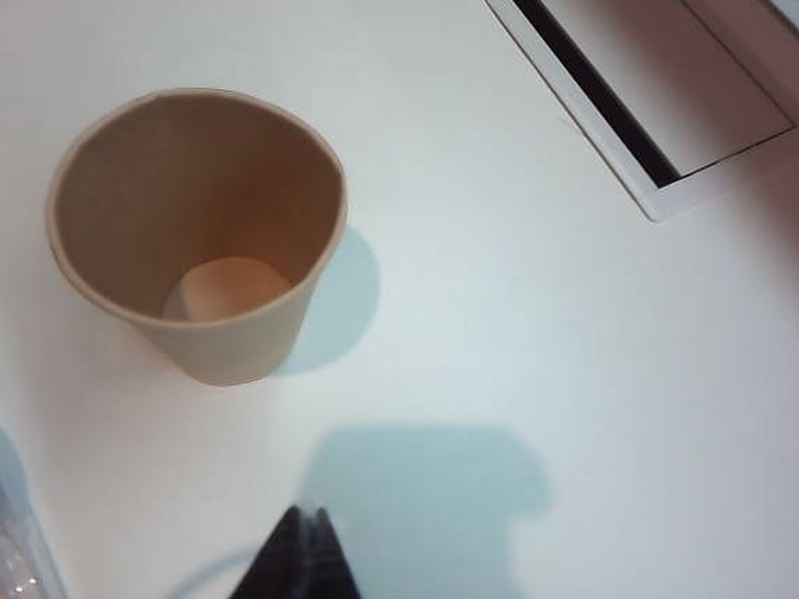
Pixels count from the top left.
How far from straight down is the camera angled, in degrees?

24 deg.

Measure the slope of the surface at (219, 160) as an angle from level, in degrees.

84 deg.

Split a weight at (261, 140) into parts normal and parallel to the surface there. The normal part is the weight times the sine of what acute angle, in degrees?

9 deg.

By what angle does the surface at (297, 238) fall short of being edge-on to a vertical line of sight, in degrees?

4 deg.

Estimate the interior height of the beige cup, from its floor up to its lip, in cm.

8.8 cm.

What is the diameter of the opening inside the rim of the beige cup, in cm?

6.9 cm.

